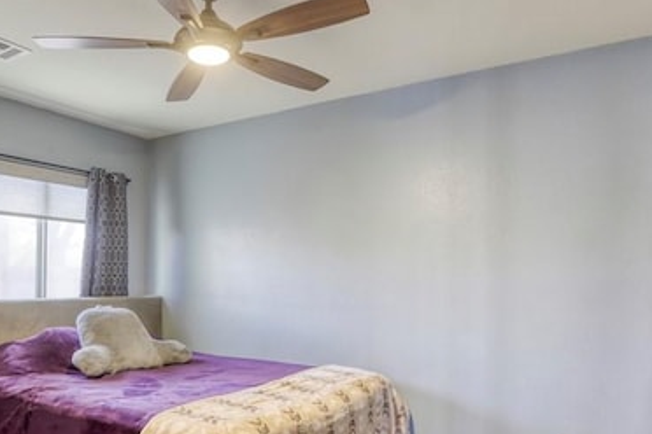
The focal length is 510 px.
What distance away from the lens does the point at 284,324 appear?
3857mm

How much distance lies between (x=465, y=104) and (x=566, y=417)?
1932mm

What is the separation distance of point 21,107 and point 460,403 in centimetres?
372

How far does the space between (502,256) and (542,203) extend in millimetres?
368

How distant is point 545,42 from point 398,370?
6.87ft

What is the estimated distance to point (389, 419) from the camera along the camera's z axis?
306cm

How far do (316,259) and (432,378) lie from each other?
1.17 meters

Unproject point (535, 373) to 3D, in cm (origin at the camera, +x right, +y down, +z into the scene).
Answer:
(120, 91, 294)

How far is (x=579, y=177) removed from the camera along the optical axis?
2.97 metres

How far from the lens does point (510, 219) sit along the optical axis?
3.12 m

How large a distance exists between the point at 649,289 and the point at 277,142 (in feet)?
8.58

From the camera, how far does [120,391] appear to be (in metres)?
2.62

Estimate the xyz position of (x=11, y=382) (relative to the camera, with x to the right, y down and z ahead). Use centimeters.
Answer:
(-183, 96, 281)

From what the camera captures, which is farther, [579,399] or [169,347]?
[169,347]

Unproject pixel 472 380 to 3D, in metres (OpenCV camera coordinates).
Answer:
(0.89, 1.01, 3.10)

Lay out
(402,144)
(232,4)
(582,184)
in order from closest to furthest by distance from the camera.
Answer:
1. (232,4)
2. (582,184)
3. (402,144)

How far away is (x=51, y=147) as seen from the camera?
3.98 meters

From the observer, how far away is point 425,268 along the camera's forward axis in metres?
3.33

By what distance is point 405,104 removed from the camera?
352cm

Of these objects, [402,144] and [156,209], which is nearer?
[402,144]

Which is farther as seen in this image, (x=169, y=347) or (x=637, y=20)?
(x=169, y=347)

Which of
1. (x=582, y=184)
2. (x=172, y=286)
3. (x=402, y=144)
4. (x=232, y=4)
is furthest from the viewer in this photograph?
(x=172, y=286)

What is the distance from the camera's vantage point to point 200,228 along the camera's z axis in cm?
441
